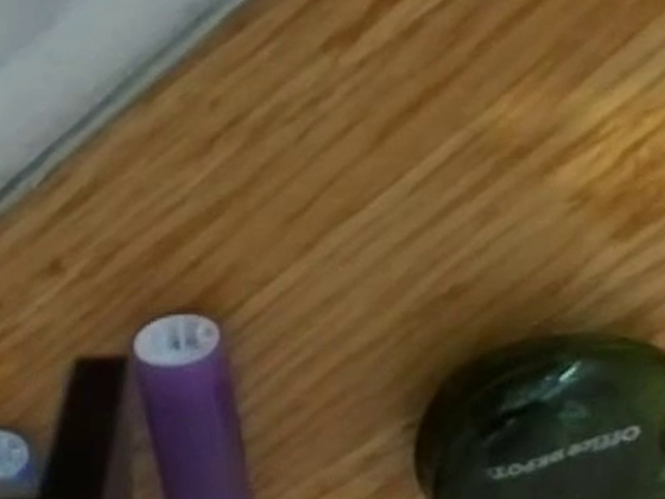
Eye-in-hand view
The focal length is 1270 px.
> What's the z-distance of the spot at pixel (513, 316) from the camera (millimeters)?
The camera is 250 mm from the spot at pixel (513, 316).
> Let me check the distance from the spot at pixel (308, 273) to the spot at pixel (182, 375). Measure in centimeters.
Roughly 3.1 cm in a straight line.
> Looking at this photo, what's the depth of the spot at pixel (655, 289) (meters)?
Around 0.250 m.
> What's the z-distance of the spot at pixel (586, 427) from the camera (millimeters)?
That's 241 mm.
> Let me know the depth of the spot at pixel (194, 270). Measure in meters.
The depth is 0.236 m.
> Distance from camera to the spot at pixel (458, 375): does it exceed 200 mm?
yes
